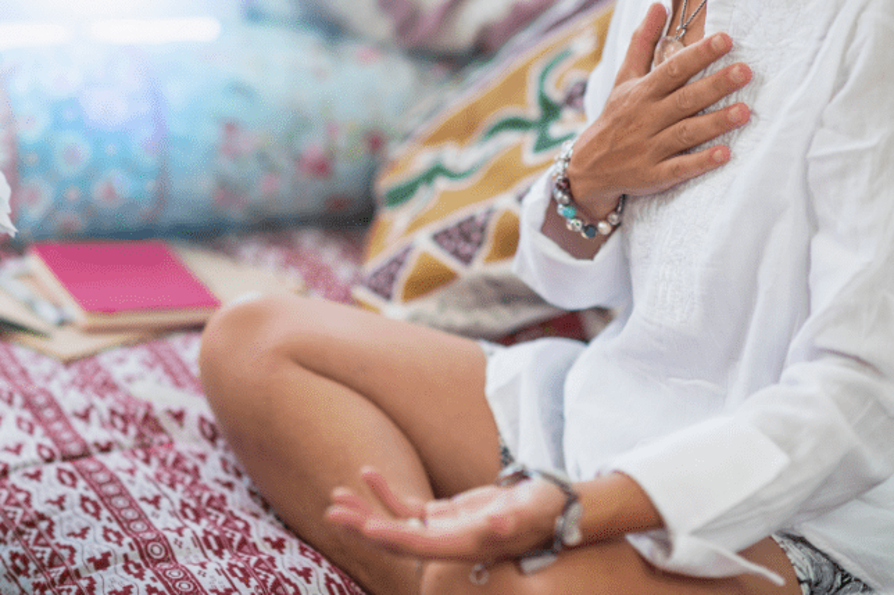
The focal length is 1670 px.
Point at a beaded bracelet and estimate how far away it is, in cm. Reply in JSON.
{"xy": [561, 522], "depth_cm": 119.7}
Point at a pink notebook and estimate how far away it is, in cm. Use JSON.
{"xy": [124, 279], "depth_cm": 183.1}
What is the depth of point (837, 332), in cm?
120.3
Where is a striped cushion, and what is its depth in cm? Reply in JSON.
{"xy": [485, 174], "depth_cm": 180.8}
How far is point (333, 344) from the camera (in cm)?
144.7
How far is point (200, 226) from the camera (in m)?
2.00
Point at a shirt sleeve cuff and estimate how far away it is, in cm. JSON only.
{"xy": [717, 490], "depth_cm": 119.8}
